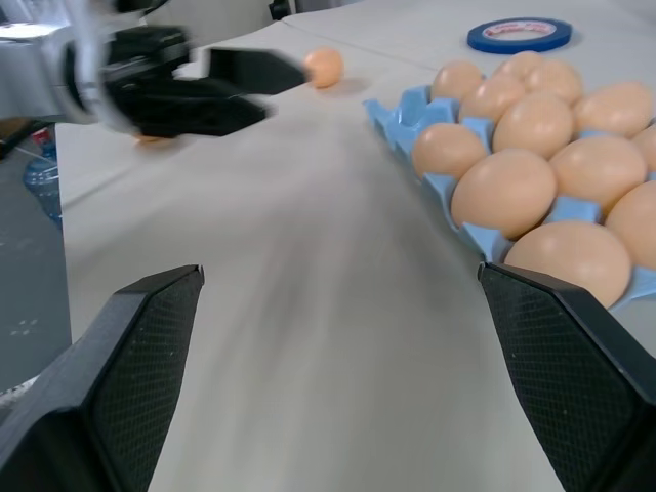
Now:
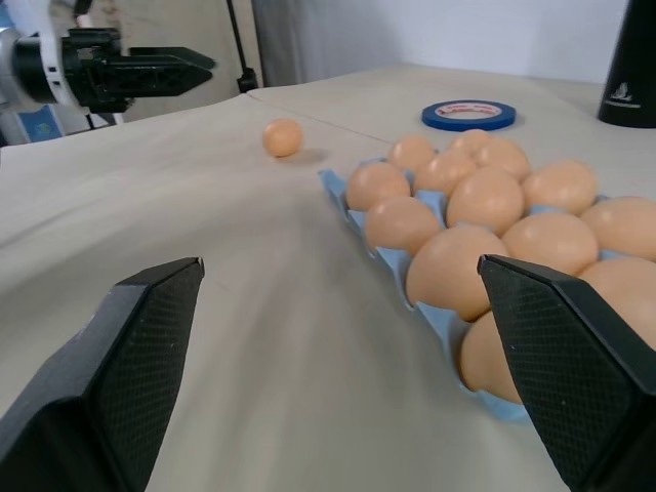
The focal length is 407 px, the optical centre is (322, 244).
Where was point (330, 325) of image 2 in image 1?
[379, 246]
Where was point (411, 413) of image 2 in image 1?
[454, 320]
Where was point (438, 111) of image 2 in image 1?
[485, 32]
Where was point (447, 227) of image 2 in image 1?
[493, 152]
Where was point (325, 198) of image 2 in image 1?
[370, 127]
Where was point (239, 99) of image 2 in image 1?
[274, 28]
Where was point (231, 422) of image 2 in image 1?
[295, 326]
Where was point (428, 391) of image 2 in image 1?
[471, 302]
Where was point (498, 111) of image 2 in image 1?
[552, 29]
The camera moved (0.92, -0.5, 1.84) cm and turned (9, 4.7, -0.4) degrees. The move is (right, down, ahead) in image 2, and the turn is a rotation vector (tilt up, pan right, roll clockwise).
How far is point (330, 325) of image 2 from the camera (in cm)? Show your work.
Same point in image 1: (379, 246)
Lens distortion: small
With the camera's turn undone = (379, 246) rotated by (-9, -4.7, 0.4) degrees = (345, 311)
Disparity in x = 345 − 330 = 15 px
Pixels from centre = 345 − 322 = 23 px
Depth = (focal length × move right − pixels from centre × move ahead) / disparity = (407 × 0.92 − 23 × 1.84) / 15 = (374.44 − 42.32) / 15 = 332.12 / 15 = 22.1 cm
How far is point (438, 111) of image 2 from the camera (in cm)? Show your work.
Same point in image 1: (485, 32)
Lens distortion: small
With the camera's turn undone = (485, 32) rotated by (-9, -4.7, 0.4) degrees = (440, 113)
Disparity in x = 440 − 438 = 2 px, too small to triangulate
Estimated depth ≈ 55.8 cm
